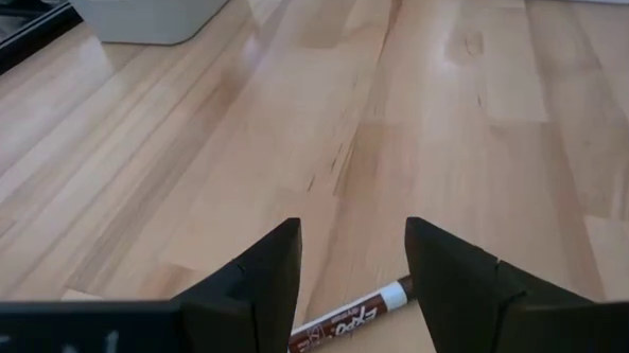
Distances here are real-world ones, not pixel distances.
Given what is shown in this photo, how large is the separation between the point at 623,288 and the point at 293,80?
264 mm

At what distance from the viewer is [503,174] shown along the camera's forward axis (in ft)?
0.70

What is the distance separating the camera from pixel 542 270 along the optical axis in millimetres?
170

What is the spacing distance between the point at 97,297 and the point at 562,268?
0.806 ft

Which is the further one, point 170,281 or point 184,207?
point 184,207

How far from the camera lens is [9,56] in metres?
0.38

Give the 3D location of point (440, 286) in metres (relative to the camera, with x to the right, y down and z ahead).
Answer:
(0.030, 0.026, 0.080)

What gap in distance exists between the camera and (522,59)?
0.959ft

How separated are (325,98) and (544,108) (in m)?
0.17

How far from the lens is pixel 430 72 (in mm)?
294

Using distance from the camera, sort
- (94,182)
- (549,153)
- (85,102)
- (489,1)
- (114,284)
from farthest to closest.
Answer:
(489,1), (85,102), (94,182), (549,153), (114,284)

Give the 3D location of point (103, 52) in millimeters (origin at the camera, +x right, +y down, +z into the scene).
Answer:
(-232, -136, 381)

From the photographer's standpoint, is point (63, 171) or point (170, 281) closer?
point (170, 281)

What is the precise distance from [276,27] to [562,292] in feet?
1.25

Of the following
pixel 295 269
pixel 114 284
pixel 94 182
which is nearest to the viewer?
pixel 295 269

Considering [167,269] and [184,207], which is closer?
[167,269]

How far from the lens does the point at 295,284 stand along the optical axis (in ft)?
0.31

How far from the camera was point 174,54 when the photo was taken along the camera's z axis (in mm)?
362

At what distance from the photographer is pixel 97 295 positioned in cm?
18.8

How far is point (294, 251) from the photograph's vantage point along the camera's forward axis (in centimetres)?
9.0

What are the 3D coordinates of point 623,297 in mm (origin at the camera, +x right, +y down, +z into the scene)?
(147, 58, 158)

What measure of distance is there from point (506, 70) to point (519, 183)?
0.421ft

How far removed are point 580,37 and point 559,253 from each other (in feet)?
0.80
